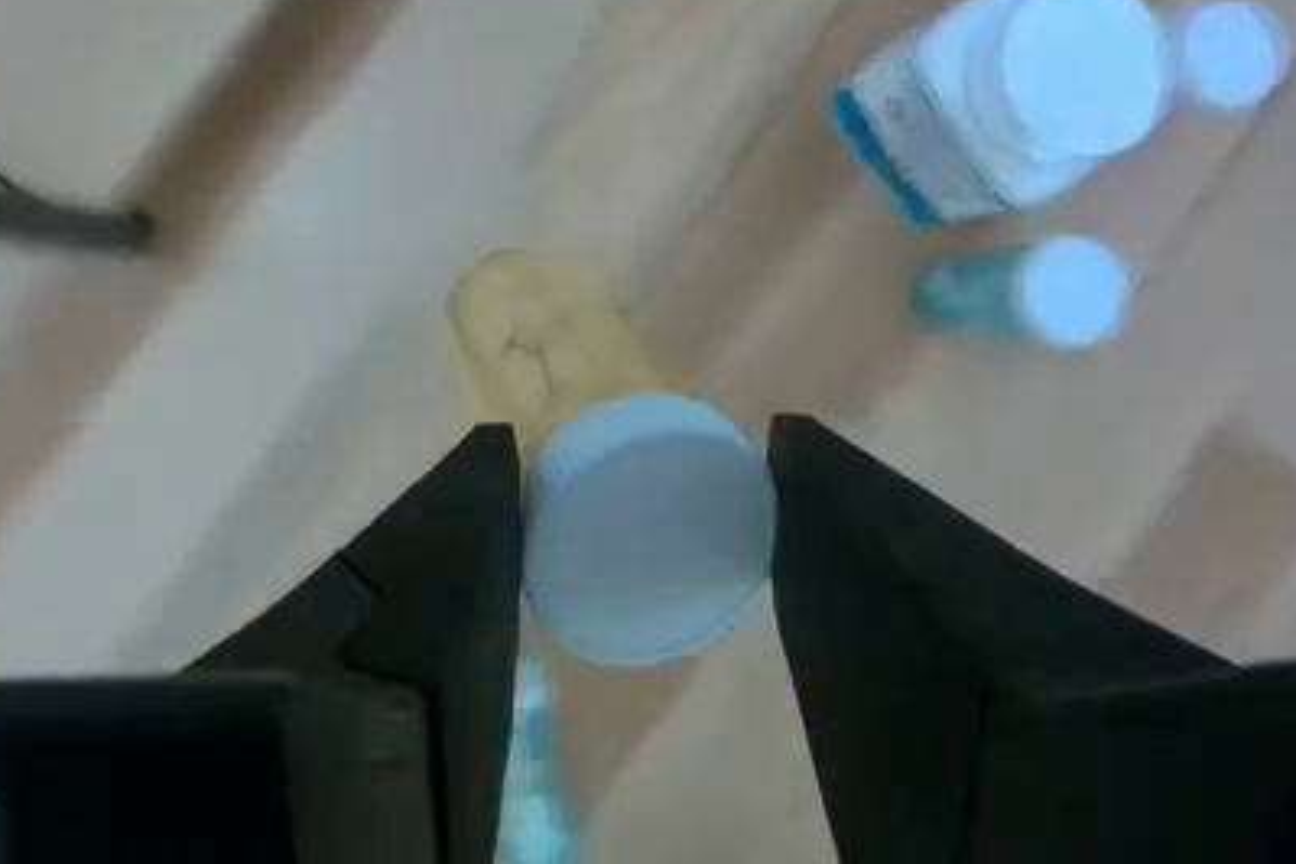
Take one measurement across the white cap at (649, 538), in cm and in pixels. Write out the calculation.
Real size ≈ 2.7 cm
Opposite edges: (649, 394), (649, 664)
Size in pixels = 664 − 394 = 270 px
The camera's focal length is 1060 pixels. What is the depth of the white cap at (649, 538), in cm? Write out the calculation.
Distance = focal length × real size ÷ size in pixels = 1060 × 2.7 ÷ 270 = 10.6 cm
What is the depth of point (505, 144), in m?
0.293
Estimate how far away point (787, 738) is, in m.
0.298
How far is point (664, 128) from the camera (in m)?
0.298
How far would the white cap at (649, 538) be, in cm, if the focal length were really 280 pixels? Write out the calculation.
Distance = focal length × real size ÷ size in pixels = 280 × 2.7 ÷ 270 = 2.8 cm
